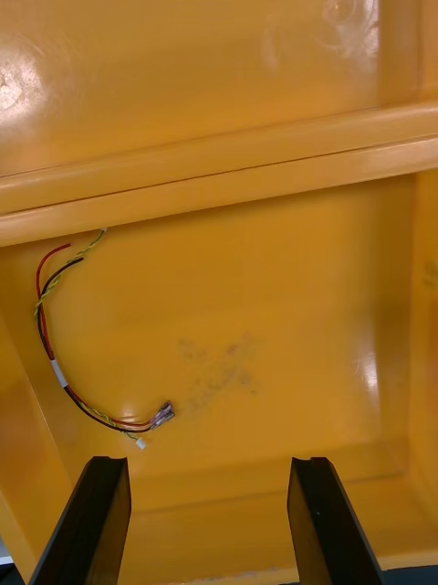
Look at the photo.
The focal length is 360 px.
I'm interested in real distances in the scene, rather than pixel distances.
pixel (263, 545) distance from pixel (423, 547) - 12.3 cm.
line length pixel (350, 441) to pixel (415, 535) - 8.0 cm.
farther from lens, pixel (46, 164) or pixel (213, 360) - Pixel (213, 360).
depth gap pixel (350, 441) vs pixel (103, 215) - 13.6 cm.
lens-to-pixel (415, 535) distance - 28.1 cm.
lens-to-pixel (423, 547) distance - 27.5 cm.
